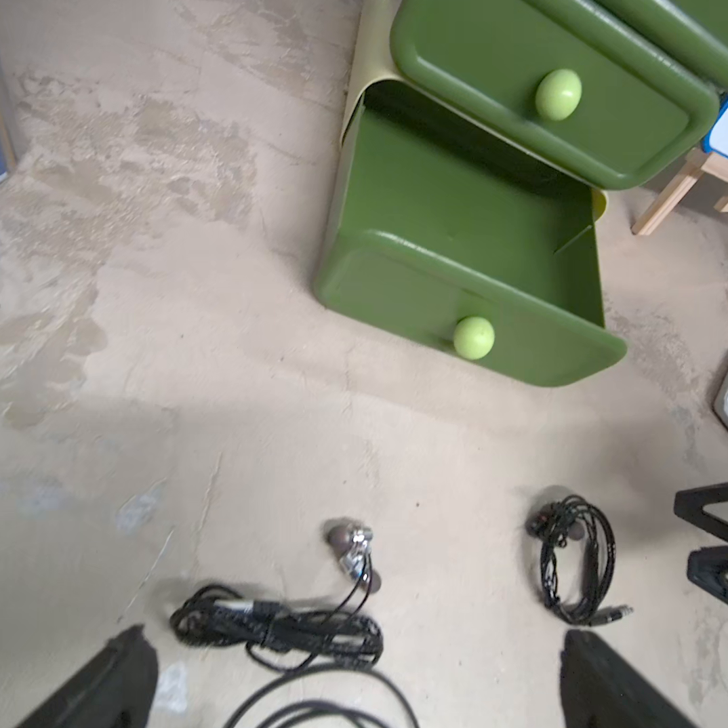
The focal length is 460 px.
Operator: Is it an upward or downward move in the gripper's image to point at the bottom drawer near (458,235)?
[1] up
[2] down
Robot: 1
Operator: Tell me the horizontal and vertical moves to align the end effector with the round knob near (562,86).
[1] right 11 centimeters, then up 12 centimeters
[2] left 11 centimeters, then down 12 centimeters
[3] right 11 centimeters, then down 12 centimeters
[4] left 11 centimeters, then up 12 centimeters
Robot: 1
Operator: Would a 57 centimeters advance of the TCP along its approach vector fall short of the bottom drawer?
[1] Yes
[2] No
Robot: 2
Operator: What side-to-side motion aligns the claw with the bottom drawer?
[1] left 7 centimeters
[2] right 7 centimeters
Robot: 2
